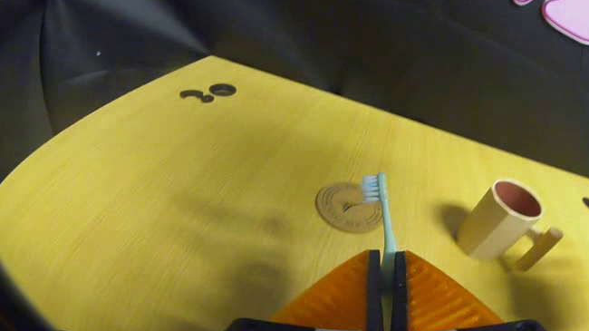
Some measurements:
Query: What's the distance to the spot at (209, 1) from the camera position? Tell me briefly.
Result: Roughly 49.7 centimeters from the viewpoint.
Query: 100 centimeters — is the spot at (246, 35) closer than that to the camera?
Result: Yep
Query: Give me the depth of the spot at (176, 59). Tell me briefly.
Result: 61.8 centimeters or so.
Query: Give the depth of the spot at (189, 239) relative to the camera. Tell me briefly.
Result: Its depth is about 29.3 centimeters.
Query: The spot at (275, 200) closer than 20 centimeters to the lens?
Result: Nope
Query: At what distance from the camera does the spot at (360, 242) appear? Tell me briefly.
Result: That's 31.9 centimeters.
Query: Estimate the distance between the camera and the spot at (421, 97). Tell me briefly.
Result: The depth is 49.0 centimeters.
